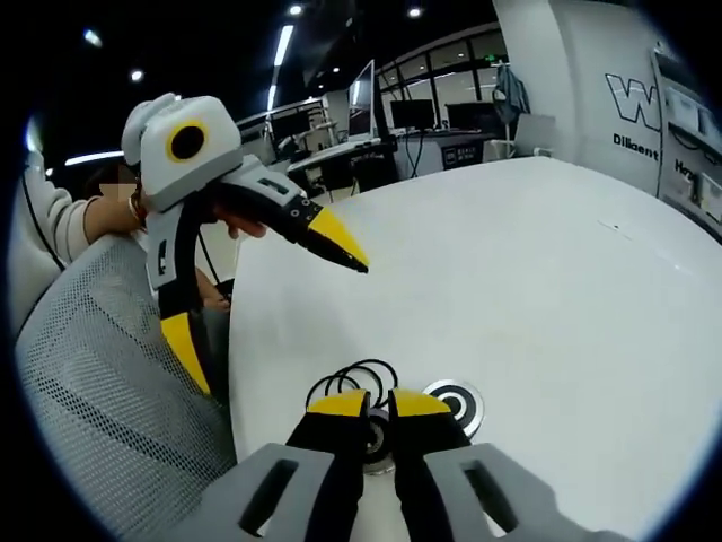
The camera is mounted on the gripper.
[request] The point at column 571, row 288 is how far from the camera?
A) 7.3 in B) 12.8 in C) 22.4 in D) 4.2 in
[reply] A)
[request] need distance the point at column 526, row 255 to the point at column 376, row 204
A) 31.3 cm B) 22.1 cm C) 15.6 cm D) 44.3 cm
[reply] A)
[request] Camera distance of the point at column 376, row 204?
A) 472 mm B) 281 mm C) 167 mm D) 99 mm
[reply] A)
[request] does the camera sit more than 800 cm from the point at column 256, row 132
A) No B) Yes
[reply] A)
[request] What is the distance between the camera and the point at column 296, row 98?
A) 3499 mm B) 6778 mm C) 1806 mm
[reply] A)
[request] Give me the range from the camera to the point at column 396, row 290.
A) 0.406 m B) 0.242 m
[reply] B)
